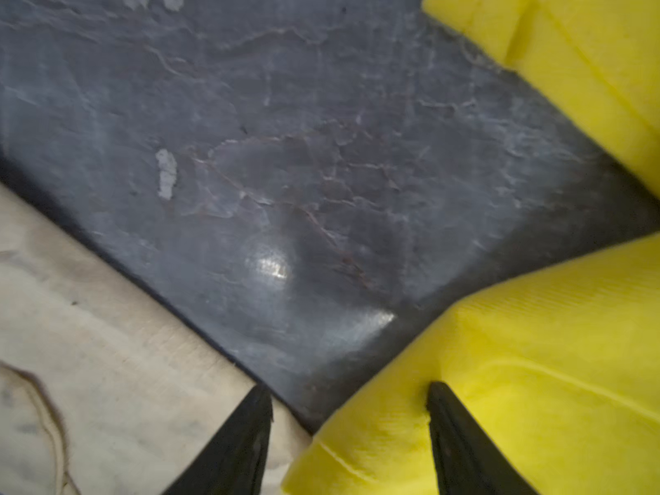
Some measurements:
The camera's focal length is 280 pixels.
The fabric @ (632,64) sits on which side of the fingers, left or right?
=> From what I can see, right.
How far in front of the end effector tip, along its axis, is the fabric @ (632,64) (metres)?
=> Estimated 0.022 metres.
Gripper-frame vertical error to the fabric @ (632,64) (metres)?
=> It's 0.095 metres up.
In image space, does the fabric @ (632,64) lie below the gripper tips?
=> No.
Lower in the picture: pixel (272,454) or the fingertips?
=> Pixel (272,454) is lower in the picture.
